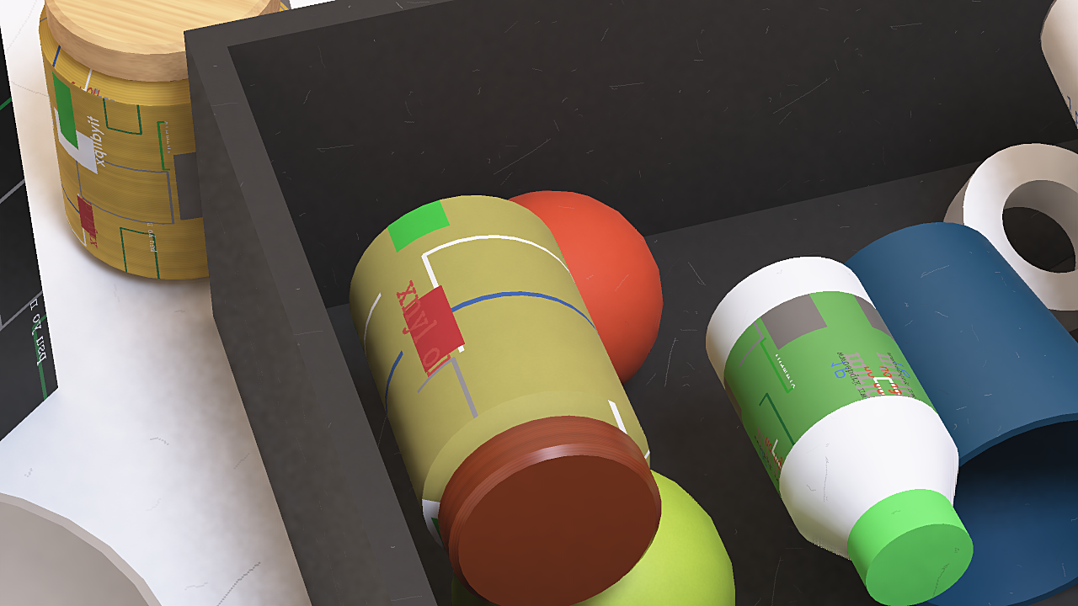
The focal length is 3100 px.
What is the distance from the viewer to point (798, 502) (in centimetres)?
81.6

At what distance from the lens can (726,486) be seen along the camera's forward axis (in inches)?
36.67

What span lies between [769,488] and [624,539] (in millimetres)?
155

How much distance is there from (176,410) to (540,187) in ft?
0.437

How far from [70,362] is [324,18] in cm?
14.9

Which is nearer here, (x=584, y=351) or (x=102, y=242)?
(x=584, y=351)

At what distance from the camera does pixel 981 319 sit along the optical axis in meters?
0.872

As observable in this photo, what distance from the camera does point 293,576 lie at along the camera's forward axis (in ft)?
2.987

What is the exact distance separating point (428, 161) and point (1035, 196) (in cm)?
19.2

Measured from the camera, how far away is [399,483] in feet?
3.056

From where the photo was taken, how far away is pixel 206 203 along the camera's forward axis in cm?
93.4

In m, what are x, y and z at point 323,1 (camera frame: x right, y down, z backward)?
(-0.076, -0.106, -1.089)

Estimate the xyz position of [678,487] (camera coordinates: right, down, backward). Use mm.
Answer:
(38, 51, -847)

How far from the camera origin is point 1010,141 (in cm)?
102.8

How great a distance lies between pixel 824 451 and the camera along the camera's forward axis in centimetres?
80.9

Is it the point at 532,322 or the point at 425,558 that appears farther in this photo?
the point at 425,558
